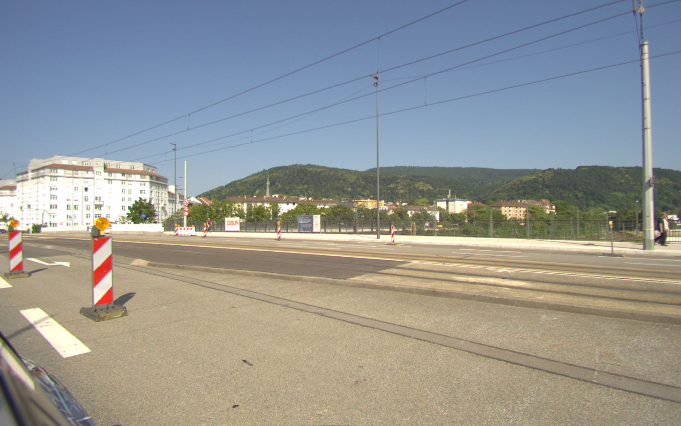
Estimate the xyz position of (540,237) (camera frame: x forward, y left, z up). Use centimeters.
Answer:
(2382, -1379, -167)

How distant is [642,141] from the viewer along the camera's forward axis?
55.7 feet

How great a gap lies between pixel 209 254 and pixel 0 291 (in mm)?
6294

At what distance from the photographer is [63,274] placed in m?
9.64

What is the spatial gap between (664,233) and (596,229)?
341 cm

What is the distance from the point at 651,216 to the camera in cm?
1663

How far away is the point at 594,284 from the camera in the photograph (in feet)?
21.6

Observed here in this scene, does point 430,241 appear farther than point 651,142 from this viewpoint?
Yes

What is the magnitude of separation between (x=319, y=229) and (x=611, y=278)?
30902mm

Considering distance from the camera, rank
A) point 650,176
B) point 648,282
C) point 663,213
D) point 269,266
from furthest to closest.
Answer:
point 663,213 > point 650,176 > point 269,266 > point 648,282

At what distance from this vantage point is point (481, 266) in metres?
9.11

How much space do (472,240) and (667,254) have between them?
1023cm

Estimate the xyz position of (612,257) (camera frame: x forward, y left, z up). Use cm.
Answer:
(1428, -1120, -178)

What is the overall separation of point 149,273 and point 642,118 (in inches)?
864

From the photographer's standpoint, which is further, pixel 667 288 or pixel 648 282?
pixel 648 282

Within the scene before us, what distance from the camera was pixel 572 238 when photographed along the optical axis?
22520mm

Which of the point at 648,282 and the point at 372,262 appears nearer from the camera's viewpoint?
the point at 648,282

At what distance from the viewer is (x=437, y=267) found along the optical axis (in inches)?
346

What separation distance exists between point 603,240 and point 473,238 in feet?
25.4

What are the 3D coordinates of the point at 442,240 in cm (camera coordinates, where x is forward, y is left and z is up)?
(2473, -752, -195)

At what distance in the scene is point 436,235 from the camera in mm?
28542

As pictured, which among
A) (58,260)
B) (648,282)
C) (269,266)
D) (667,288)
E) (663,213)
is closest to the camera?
(667,288)

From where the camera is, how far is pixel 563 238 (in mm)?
22877
